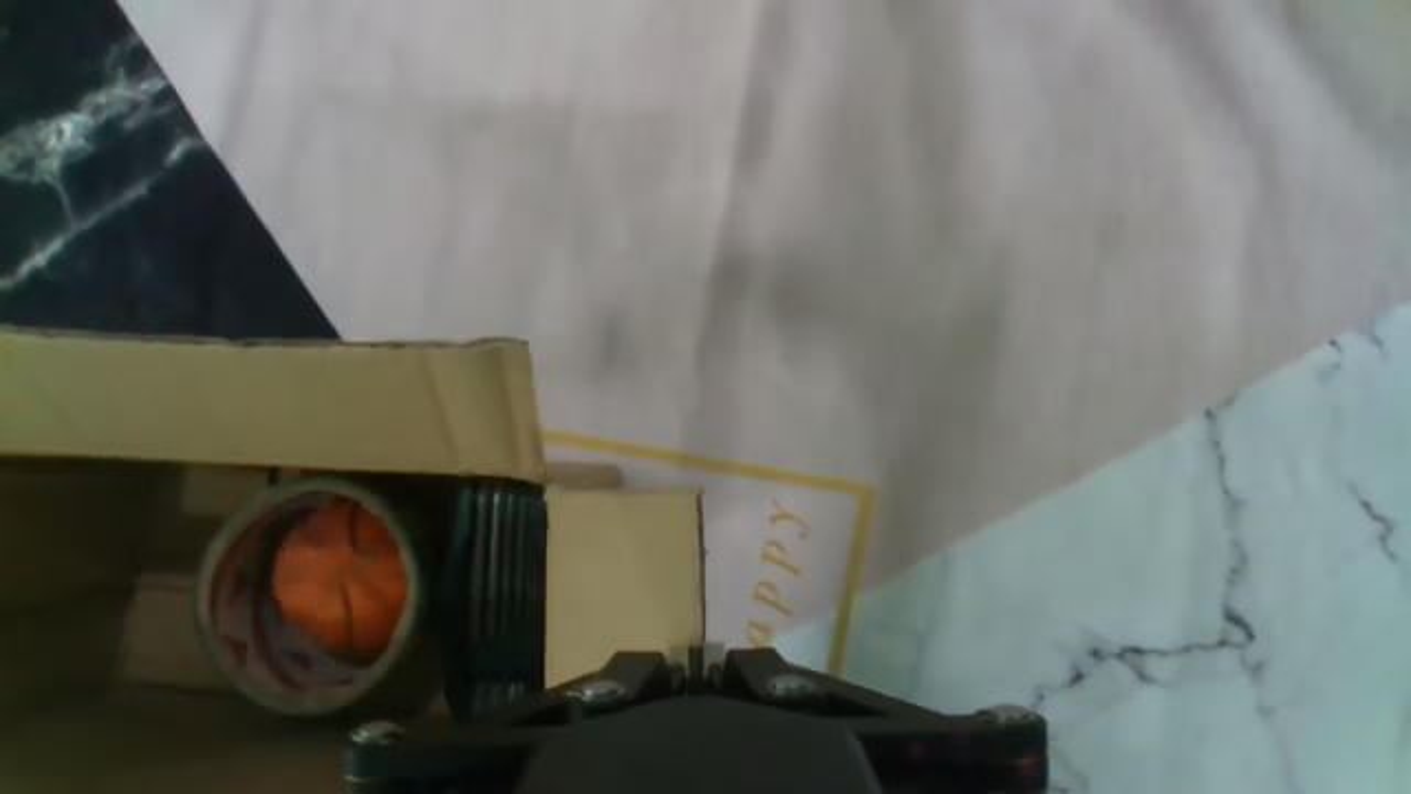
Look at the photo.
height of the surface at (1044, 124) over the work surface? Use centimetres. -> Its height is 0.0 centimetres.
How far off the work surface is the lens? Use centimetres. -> It's 42.9 centimetres up.
